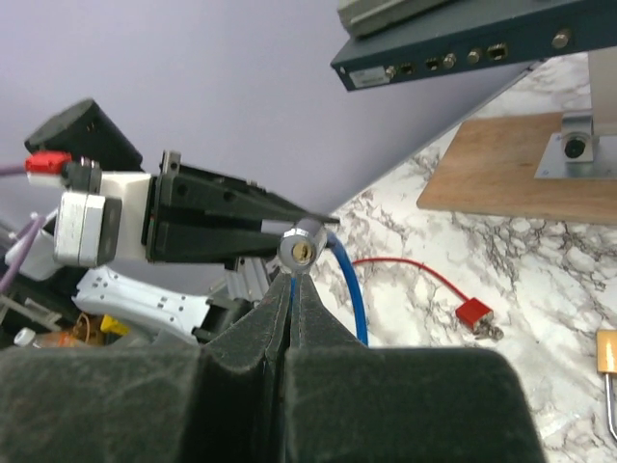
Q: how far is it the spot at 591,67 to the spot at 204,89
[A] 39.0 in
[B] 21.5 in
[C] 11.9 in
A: B
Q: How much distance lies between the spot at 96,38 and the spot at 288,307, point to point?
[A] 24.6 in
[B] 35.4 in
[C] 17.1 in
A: A
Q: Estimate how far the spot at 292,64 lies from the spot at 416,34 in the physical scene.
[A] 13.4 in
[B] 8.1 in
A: A
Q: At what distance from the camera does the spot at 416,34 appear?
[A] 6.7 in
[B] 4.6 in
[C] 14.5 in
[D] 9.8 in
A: C
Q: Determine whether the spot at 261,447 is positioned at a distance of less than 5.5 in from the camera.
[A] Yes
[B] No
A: A
